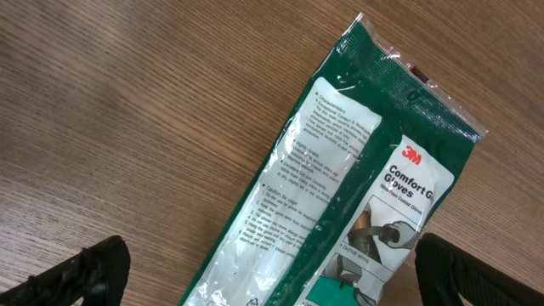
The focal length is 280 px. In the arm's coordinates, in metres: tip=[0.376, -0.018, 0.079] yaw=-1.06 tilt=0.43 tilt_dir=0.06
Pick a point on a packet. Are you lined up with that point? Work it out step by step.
Packet: at (354, 181)
Going straight down, the gripper lands at: (246, 199)
Offset right in the picture ≈ 0.072 m
Offset up in the picture ≈ 0.009 m
Picture right, in the arm's axes = (cos(yaw), sin(yaw)) = (cos(-1.06), sin(-1.06)) = (0.489, -0.872)
Picture up, in the arm's axes = (-sin(yaw), cos(yaw)) = (0.872, 0.489)
Move = offset right × picture right + offset up × picture up = 0.072 × (0.489, -0.872) + 0.009 × (0.872, 0.489) = (0.043, -0.058) m
Goal = tip + move = (0.376, -0.018) + (0.043, -0.058) = (0.419, -0.076) m
Length of the move = √(0.043² + (-0.058)²) = 0.072 m
Lined up (within 0.02 m)? 0.072 ≥ 0.02, so no
